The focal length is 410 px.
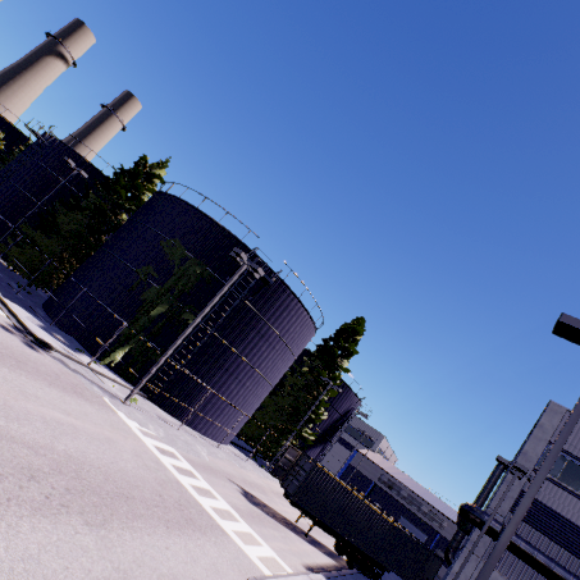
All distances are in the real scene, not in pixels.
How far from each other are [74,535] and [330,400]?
130 ft

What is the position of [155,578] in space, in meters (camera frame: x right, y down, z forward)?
(-2.96, 6.40, 8.67)

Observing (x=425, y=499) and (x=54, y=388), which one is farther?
(x=425, y=499)

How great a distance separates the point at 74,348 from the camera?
24382 millimetres

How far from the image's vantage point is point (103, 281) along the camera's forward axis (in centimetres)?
2914

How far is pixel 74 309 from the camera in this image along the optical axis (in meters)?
28.5

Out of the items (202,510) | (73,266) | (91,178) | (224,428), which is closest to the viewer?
(202,510)

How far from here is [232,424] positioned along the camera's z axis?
31.5 metres

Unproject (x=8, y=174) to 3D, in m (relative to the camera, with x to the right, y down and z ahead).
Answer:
(-26.89, -10.70, 42.00)

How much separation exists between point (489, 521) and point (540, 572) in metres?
3.14

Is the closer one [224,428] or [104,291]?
[104,291]

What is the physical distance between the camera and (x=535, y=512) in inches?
820

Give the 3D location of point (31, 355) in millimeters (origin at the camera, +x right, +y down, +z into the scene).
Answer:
(-11037, 2927, 17987)

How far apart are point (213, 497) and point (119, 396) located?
811cm

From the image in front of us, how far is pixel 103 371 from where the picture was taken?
23.9 meters

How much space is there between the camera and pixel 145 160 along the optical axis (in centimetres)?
3935

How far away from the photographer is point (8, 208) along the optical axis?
4062 centimetres

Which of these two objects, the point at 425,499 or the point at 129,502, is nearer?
the point at 129,502

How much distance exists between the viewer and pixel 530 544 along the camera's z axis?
755 inches

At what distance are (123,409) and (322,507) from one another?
1232 cm

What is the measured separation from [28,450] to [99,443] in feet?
12.9

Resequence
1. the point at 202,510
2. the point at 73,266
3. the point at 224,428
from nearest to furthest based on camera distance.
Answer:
the point at 202,510, the point at 224,428, the point at 73,266

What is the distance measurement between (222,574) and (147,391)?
56.9ft
